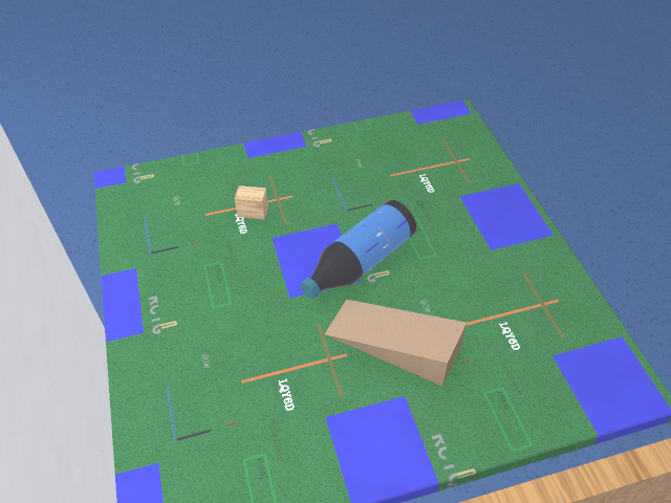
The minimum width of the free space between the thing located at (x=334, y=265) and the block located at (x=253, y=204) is 14.9 cm.
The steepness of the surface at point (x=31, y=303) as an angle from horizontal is 90°.
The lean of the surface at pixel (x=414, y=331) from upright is 71°.
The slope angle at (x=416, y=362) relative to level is 90°.
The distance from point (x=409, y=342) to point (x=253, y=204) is 36.8 cm.
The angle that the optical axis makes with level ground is 50°.
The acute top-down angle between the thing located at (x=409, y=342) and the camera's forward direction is 61°.
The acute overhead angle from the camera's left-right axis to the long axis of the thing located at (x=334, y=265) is 45°.
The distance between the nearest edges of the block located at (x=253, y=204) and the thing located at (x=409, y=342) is 21.9 cm.
